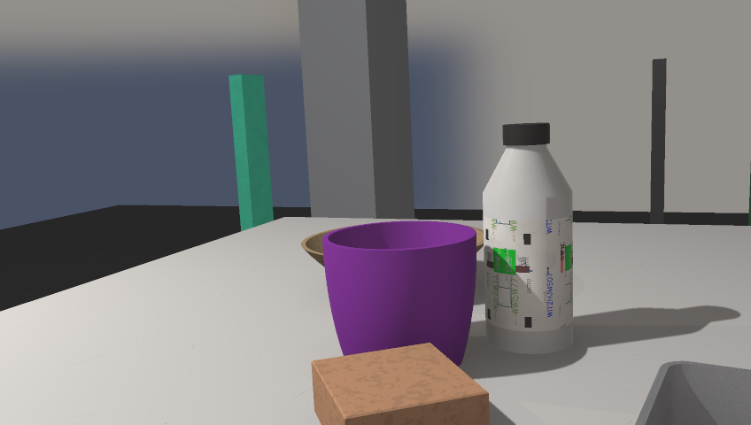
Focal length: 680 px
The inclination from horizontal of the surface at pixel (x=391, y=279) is 88°.
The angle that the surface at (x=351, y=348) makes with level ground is 78°.
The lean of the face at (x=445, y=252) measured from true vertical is 1°.
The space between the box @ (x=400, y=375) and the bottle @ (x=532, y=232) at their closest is 0.078 metres.
